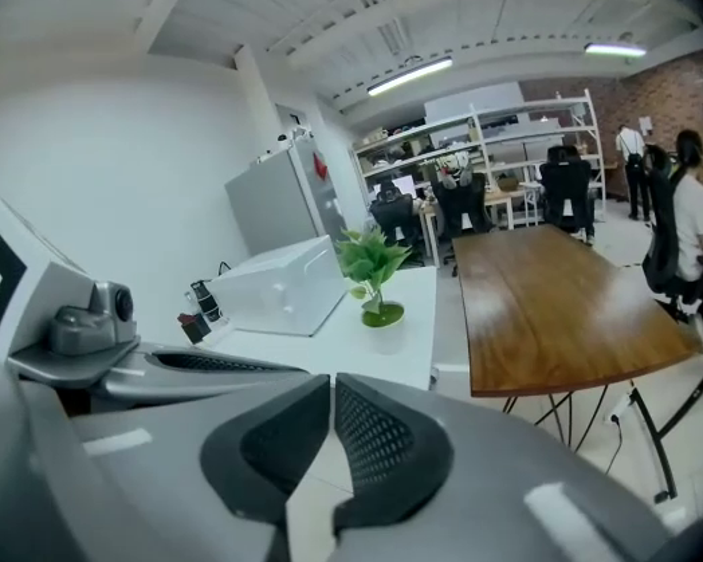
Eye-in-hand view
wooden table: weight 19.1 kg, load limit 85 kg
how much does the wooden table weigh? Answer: the wooden table weighs 19.1 kg.
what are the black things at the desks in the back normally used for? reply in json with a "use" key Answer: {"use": "sitting on"}
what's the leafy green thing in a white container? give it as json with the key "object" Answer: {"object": "potted plant"}
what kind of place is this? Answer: it looks like an office or workspace with desks, chairs and shelves.
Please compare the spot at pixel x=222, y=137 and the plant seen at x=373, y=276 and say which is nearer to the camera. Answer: plant seen at x=373, y=276
